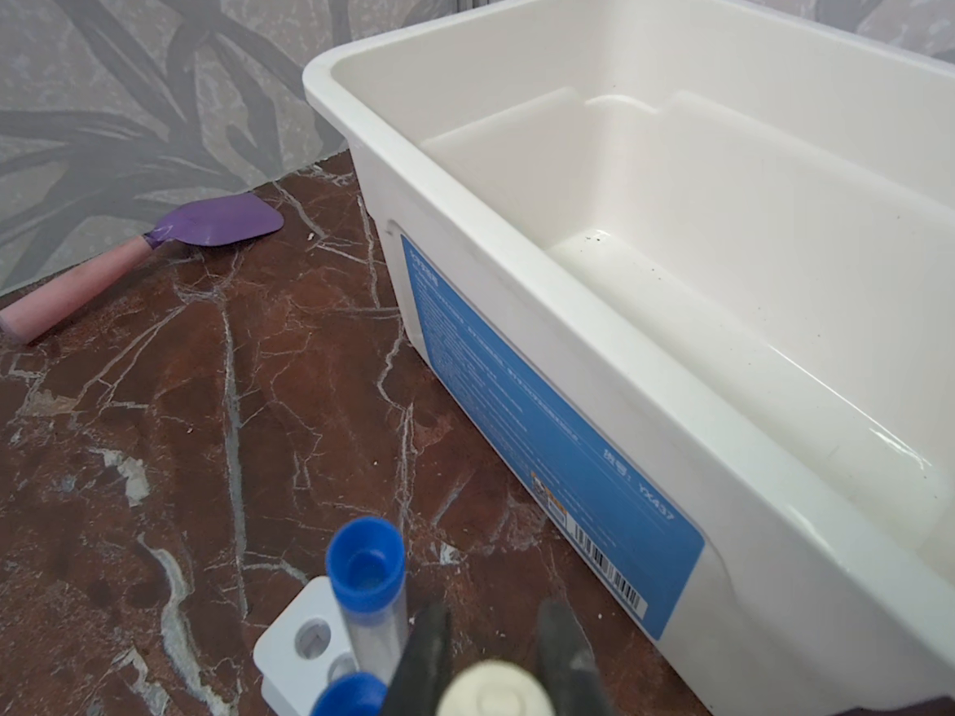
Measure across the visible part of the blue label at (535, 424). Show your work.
True span ≈ 18.0 cm
Edge pixels: (409, 279), (681, 591)
Span in the image = √((681 - 409)² + (591 - 279)²) = 414 px
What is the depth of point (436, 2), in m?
0.631
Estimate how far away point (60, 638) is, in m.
0.258
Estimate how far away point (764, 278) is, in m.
0.344
